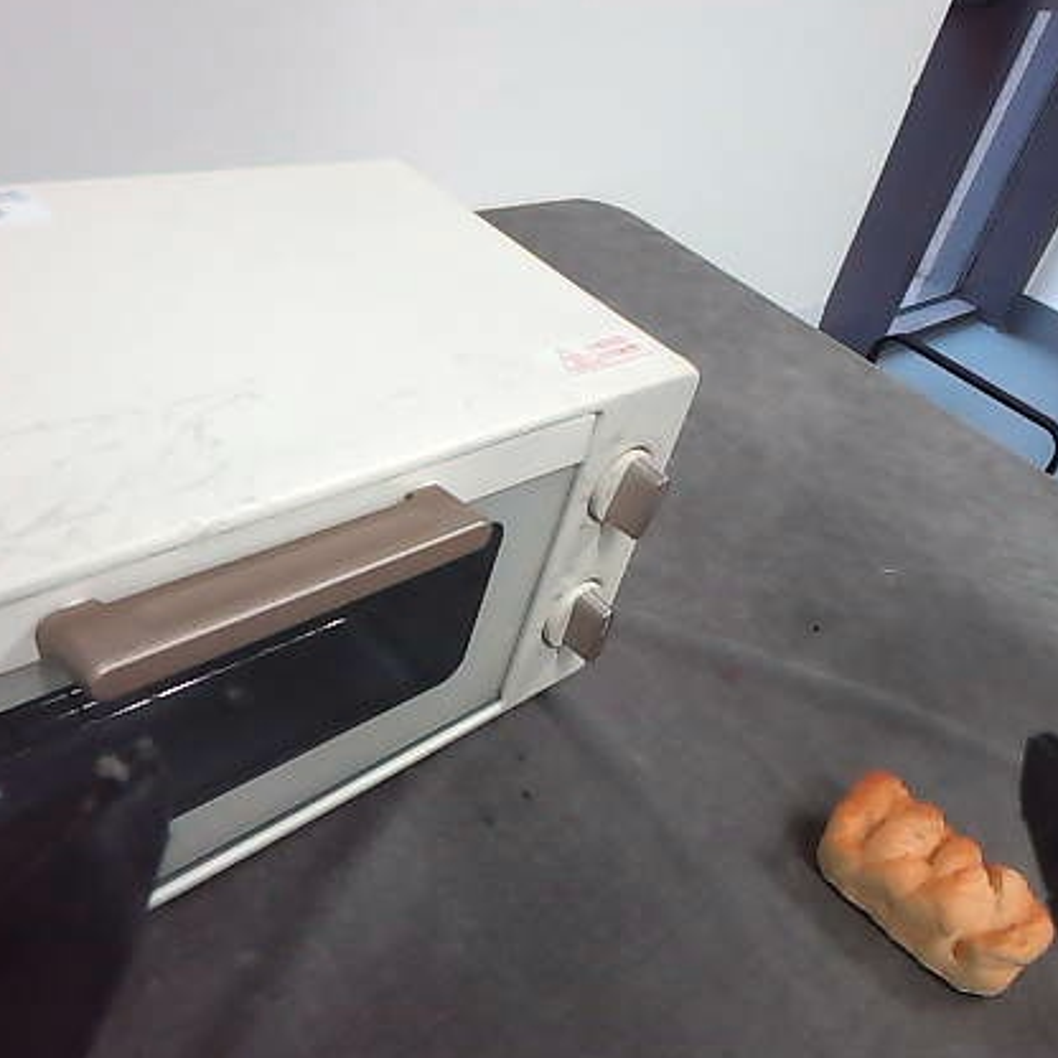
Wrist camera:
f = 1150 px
Not the length, the width: how wide is the golden bread?
A) 1.3 inches B) 2.3 inches
Answer: B)
